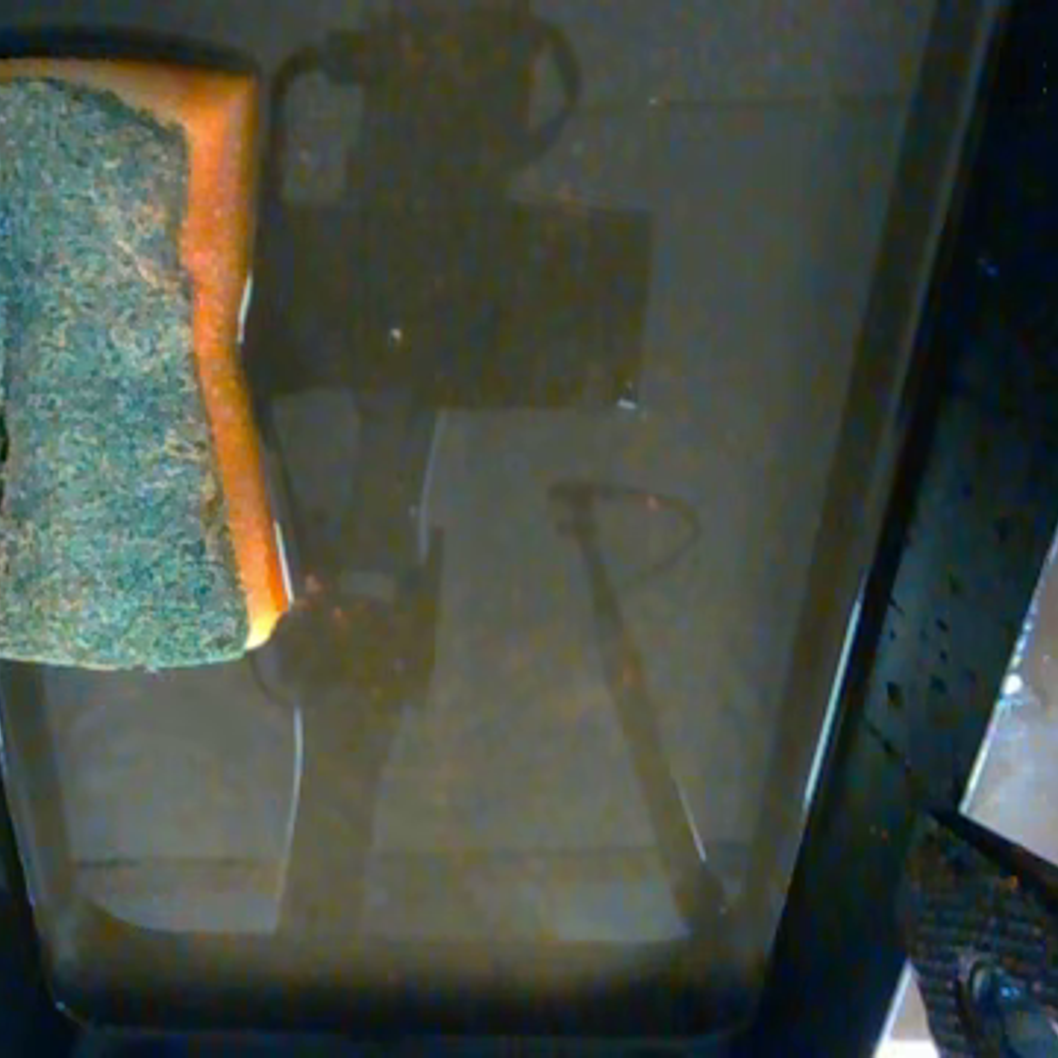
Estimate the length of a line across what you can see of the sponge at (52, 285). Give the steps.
Real span ≈ 8.3 cm
Endpoints: (39, 60), (75, 665)
Span in the image = √((75 - 39)² + (665 - 60)²) = 606 px
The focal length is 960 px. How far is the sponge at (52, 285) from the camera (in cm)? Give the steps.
Depth = focal length · real span / span in the image = 960 · 8.3 / 606 = 13.1 cm
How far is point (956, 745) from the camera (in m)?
0.164
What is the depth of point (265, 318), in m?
0.166
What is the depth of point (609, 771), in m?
0.208
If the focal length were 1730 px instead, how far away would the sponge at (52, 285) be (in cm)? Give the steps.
Depth = focal length · real span / span in the image = 1730 · 8.3 / 606 = 23.7 cm
